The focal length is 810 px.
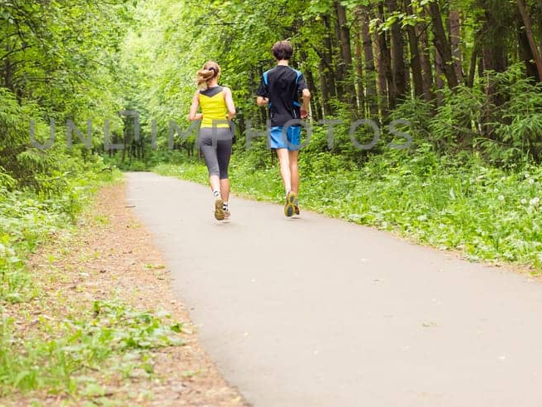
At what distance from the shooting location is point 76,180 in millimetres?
20478

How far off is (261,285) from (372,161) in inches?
394

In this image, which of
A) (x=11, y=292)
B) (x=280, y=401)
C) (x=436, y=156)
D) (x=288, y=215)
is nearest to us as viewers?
(x=280, y=401)

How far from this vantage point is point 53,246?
920 cm

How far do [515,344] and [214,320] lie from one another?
79.8 inches

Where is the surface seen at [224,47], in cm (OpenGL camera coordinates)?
(-137, 454, -2308)

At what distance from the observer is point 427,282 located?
6710 millimetres

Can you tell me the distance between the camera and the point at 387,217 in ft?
36.9

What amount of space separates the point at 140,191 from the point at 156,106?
2927 centimetres

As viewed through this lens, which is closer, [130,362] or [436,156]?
[130,362]

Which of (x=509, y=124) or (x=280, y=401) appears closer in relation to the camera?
(x=280, y=401)

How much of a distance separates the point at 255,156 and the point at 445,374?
20.8 meters

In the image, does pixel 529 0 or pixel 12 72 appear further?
pixel 12 72

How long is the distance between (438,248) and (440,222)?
4.09ft

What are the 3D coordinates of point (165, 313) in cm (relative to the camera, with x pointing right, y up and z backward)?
(-75, -77, -576)

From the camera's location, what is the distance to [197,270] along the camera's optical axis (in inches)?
305

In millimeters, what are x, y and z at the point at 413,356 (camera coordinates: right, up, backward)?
(784, -838, -4646)

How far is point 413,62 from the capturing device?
20.3 metres

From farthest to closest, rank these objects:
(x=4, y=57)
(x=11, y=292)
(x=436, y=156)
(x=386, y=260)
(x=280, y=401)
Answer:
(x=4, y=57) → (x=436, y=156) → (x=386, y=260) → (x=11, y=292) → (x=280, y=401)

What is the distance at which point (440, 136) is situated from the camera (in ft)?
47.0

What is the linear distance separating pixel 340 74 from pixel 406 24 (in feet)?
45.5

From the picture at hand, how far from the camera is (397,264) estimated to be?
760 cm

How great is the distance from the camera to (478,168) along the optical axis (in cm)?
1230
